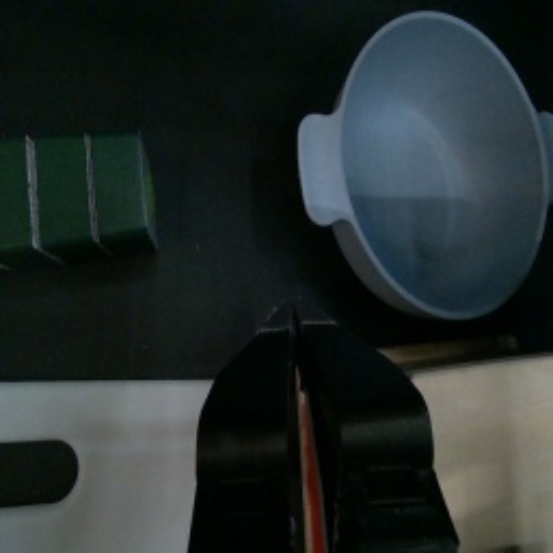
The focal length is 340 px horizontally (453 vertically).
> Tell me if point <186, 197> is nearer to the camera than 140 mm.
No.
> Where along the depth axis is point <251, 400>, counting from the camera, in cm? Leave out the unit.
7.7
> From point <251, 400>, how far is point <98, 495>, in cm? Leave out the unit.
12.7
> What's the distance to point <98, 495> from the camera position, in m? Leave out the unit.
0.159
